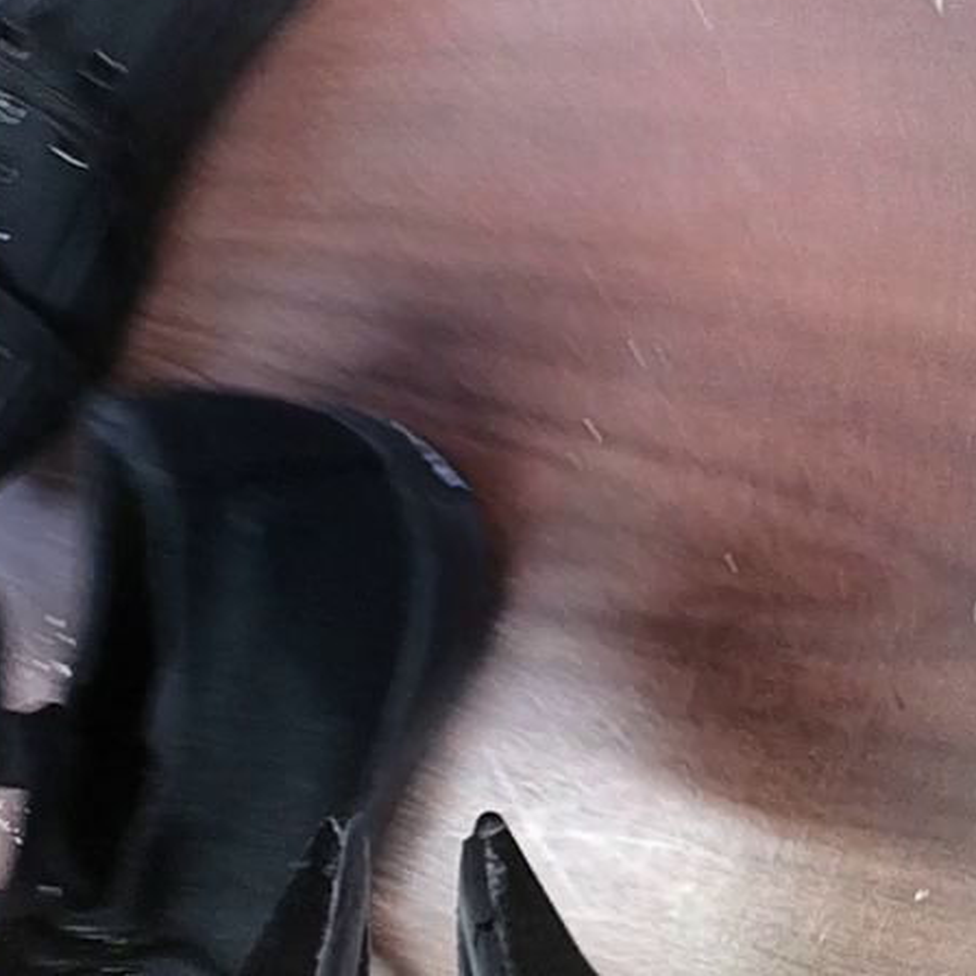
[request] What's the left-right and up-down distance between where the gripper is pointing and the shoe at (96, 72) (inches)? Leave out the unit. Positive means right and up.
[reply] (-3.0, 4.3)
[request] Determine the axial distance between the fingertips and the shoe at (96, 72). Measure in inches. Leave out the unit.
[reply] 4.5
